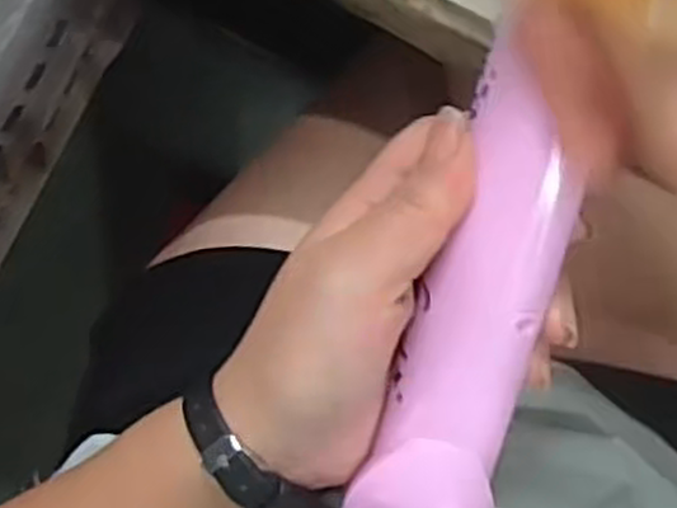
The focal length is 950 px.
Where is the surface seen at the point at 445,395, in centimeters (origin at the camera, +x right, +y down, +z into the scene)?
(2.9, 4.0, 29.7)

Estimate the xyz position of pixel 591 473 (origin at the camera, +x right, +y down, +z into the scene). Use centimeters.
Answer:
(9.3, 8.1, 39.8)

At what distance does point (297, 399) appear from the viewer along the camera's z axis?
0.275 metres

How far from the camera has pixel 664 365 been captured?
46.6cm

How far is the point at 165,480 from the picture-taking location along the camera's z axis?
32.3 cm

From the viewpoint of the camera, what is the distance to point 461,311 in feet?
0.955

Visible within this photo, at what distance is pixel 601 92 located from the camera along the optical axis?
25.6 centimetres

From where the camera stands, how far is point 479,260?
0.942 feet

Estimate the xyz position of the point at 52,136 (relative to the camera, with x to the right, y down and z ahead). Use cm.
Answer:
(-22.2, -9.1, 70.0)

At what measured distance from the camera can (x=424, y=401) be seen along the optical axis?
29.9 centimetres

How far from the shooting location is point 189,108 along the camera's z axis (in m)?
0.939

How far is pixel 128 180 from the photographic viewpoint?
0.950 m
